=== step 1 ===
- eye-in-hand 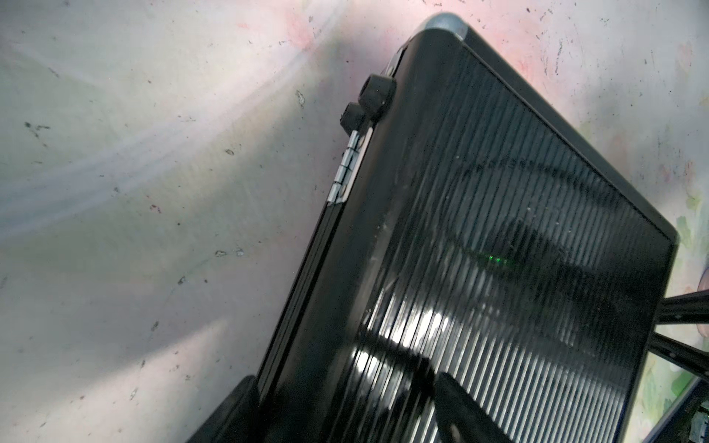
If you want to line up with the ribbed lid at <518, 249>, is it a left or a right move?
right
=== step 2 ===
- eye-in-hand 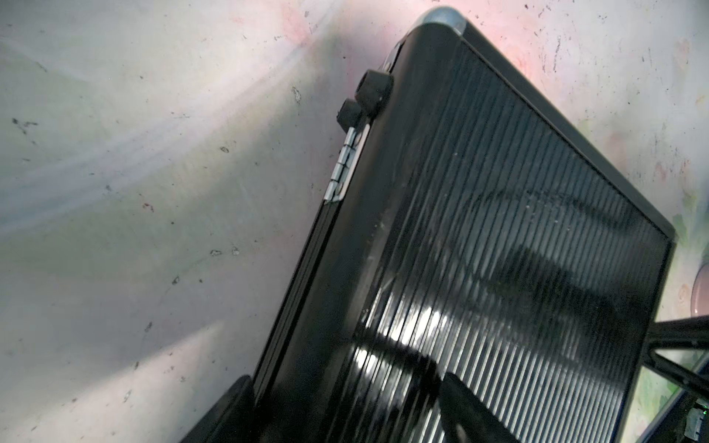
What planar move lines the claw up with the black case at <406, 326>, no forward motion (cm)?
2.0 to the right; 2.0 up
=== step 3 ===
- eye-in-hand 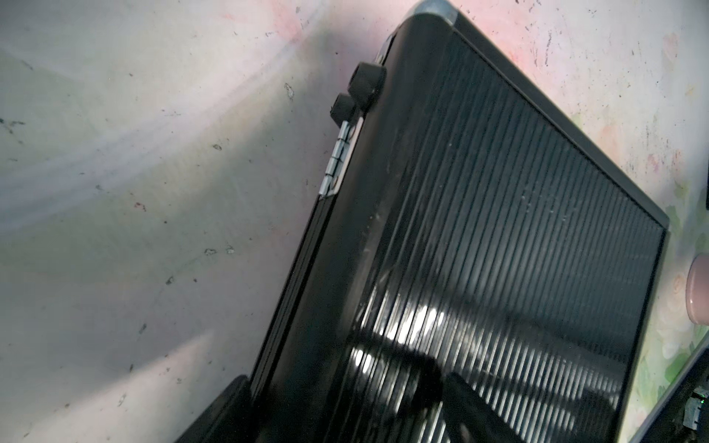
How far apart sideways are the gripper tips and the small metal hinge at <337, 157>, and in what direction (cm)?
0.5 to the left
